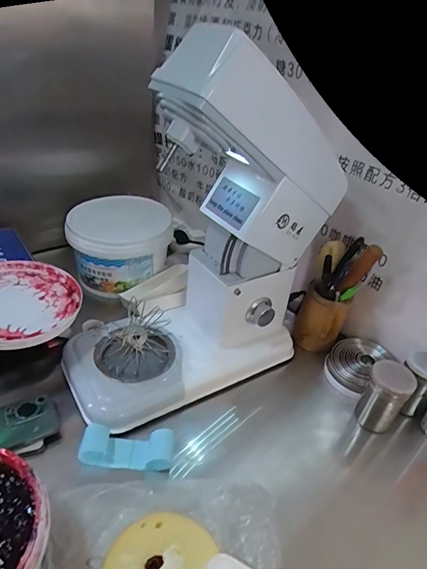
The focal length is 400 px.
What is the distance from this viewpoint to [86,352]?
67.8 centimetres

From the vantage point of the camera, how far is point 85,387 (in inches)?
25.33

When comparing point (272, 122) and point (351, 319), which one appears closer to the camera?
point (272, 122)

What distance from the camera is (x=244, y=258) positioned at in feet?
2.16

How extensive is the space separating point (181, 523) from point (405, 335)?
49.5 centimetres

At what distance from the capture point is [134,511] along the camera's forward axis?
514 millimetres

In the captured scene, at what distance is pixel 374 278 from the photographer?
74.5 cm

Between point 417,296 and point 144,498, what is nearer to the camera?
point 144,498

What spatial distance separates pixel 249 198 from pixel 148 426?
39.5 centimetres

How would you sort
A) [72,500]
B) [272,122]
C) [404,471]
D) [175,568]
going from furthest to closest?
[404,471] → [272,122] → [72,500] → [175,568]

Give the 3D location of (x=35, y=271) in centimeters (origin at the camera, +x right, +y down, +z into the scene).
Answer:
(-33.1, -2.5, 73.3)

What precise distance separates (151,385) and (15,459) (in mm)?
228

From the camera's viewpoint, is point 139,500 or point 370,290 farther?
point 370,290

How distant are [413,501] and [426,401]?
0.766ft

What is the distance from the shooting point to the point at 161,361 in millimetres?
691

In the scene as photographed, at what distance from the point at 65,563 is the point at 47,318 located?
345mm

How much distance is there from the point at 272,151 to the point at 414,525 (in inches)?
29.36

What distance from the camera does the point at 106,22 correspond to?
0.95 m

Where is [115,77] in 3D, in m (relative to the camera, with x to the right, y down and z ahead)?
(-0.270, -0.568, 1.084)

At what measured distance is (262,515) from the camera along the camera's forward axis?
0.51 meters

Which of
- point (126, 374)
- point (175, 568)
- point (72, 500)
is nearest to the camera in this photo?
point (175, 568)

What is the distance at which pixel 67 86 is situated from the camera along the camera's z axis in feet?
3.21

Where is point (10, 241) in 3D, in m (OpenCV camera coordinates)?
(-0.469, -0.100, 0.912)
